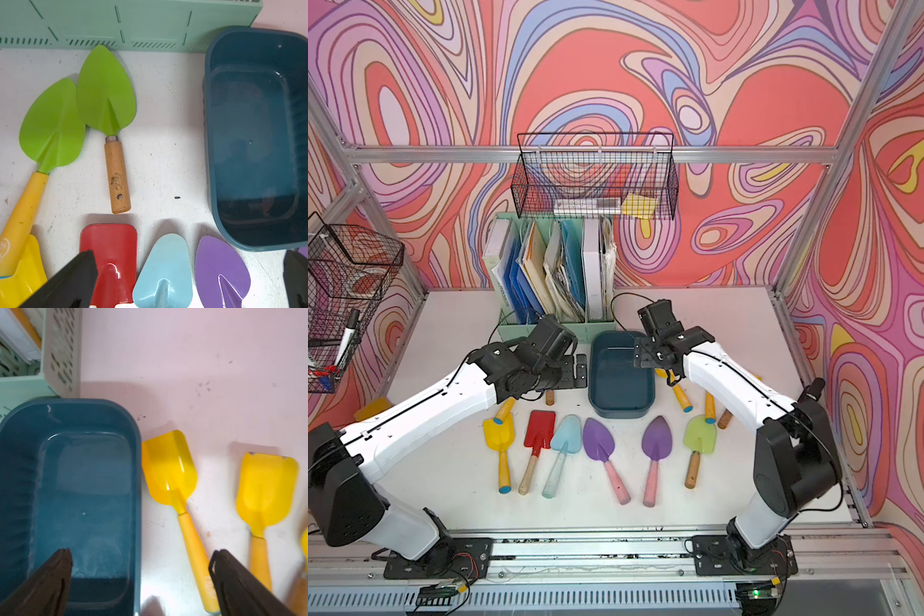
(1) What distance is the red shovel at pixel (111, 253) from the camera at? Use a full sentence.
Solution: From the lens, the red shovel at pixel (111, 253) is about 25.6 cm away.
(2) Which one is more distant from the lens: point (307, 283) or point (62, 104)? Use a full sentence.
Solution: Comparing point (62, 104) and point (307, 283), the more distant object is point (62, 104).
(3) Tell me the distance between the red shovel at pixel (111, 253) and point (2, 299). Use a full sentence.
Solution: As the crow flies, the red shovel at pixel (111, 253) to point (2, 299) is 11.8 cm.
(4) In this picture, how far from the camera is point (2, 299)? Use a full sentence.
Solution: From where the picture was taken, point (2, 299) is about 25.2 cm away.
